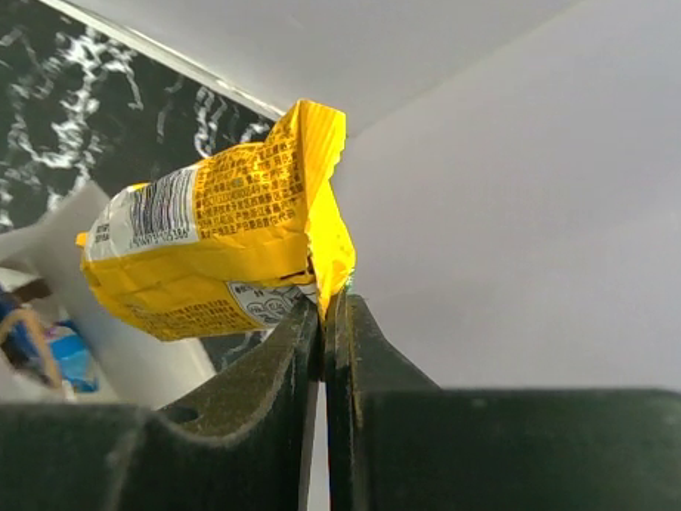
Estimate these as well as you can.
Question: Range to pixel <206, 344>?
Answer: about 22.4 inches

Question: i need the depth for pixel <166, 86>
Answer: about 24.0 inches

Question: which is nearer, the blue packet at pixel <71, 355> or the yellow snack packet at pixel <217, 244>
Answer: the yellow snack packet

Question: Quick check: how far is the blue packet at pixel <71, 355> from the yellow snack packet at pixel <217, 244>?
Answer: about 12.8 inches

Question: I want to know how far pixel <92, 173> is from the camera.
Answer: about 21.3 inches

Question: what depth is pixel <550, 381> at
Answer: about 15.5 inches

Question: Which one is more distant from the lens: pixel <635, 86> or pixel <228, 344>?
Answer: pixel <228, 344>

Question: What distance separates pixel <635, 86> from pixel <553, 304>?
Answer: about 7.1 inches

